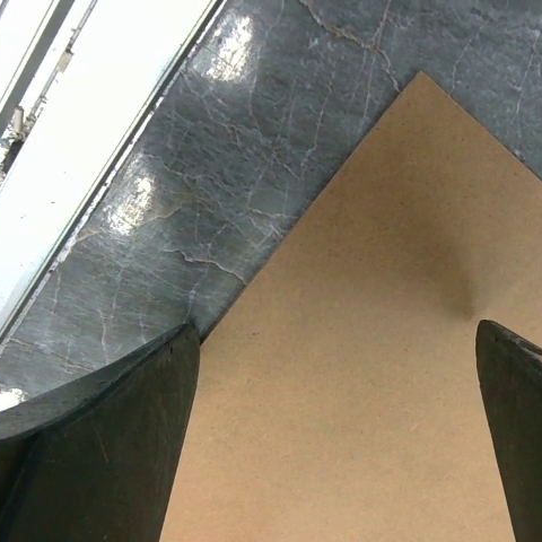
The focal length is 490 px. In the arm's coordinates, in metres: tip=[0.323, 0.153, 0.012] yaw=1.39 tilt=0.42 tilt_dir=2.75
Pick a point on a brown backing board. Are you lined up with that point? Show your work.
Brown backing board: pixel (337, 452)
Where the gripper would land: (335, 325)
Offset right in the image: about -0.001 m
Offset up in the image: about -0.056 m
Image right, in the arm's axes = (cos(yaw), sin(yaw)) = (cos(1.39), sin(1.39)) = (0.180, 0.984)
Image up, in the arm's axes = (-sin(yaw), cos(yaw)) = (-0.984, 0.180)
Move = offset right * image right + offset up * image up = -0.001 * (0.180, 0.984) + (-0.056) * (-0.984, 0.180) = (0.055, -0.011) m
New position = tip + move = (0.323, 0.153) + (0.055, -0.011) = (0.378, 0.142) m
Distance to move = sqrt(0.055^2 + (-0.011)^2) = 0.056 m
Lined up (within 0.02 m)? 0.056 >= 0.02, so no
